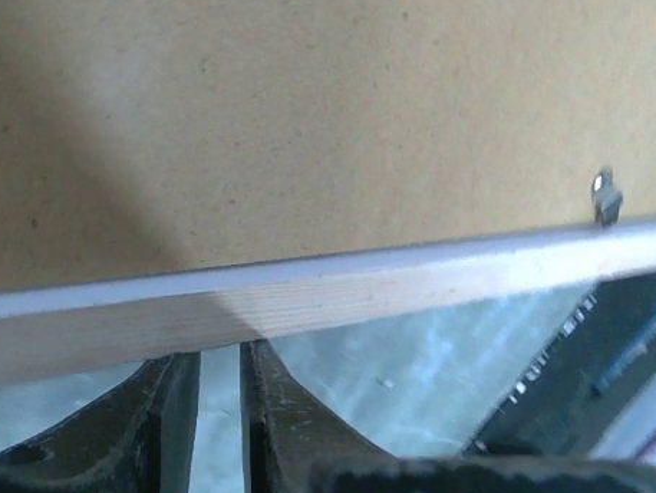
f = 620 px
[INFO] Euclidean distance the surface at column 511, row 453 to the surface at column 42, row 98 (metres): 0.267
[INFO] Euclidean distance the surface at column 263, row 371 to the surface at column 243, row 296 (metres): 0.034
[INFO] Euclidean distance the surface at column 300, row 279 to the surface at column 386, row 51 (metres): 0.053
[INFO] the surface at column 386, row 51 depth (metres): 0.131
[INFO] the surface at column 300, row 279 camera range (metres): 0.145
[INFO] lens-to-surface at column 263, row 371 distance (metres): 0.108
